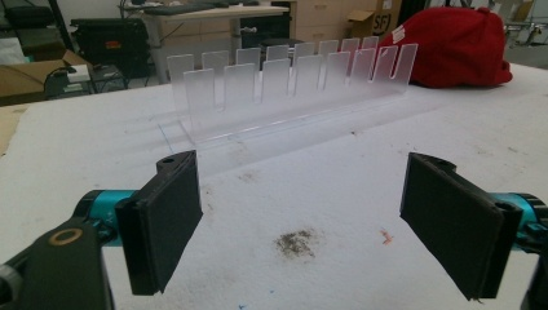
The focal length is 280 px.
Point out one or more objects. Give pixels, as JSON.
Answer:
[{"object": "clear slotted rack", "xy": [291, 83]}]

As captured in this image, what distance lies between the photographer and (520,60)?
2.324 m

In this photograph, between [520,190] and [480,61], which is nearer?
[520,190]

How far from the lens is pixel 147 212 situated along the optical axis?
2.64 inches

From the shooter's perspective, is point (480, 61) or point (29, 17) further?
point (29, 17)

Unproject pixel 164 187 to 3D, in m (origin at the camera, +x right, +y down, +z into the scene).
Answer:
(-0.030, 0.009, 0.077)

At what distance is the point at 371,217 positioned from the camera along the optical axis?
0.184m

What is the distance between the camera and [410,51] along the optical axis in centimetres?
35.0

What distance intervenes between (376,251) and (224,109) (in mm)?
175

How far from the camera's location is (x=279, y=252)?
16.0 centimetres

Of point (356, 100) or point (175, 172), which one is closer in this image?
point (175, 172)

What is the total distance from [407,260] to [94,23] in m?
2.663

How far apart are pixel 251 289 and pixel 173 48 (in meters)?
1.859

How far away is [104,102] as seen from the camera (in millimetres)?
350

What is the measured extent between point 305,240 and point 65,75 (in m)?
1.576

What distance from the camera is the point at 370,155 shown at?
0.250m

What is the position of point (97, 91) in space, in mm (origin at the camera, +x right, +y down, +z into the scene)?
(-880, -319, 1388)

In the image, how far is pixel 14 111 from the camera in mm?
327
